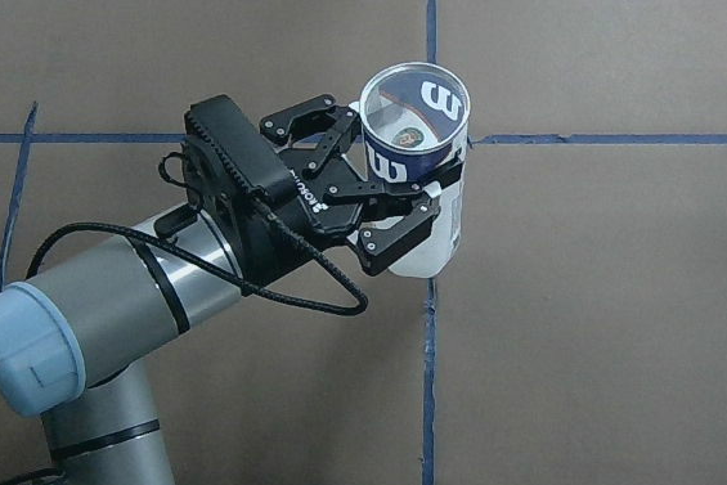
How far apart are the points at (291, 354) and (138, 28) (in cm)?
39.1
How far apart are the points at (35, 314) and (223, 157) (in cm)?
14.0
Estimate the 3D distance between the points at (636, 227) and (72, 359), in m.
0.53
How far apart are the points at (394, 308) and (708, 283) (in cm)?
29.7
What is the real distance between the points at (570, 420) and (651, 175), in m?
0.26
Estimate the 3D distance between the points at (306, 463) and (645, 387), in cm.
30.9
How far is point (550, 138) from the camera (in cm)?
89.8
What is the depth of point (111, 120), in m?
0.90
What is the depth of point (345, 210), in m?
0.61
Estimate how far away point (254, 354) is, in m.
0.82
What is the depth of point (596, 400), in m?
0.81
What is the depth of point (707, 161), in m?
0.89
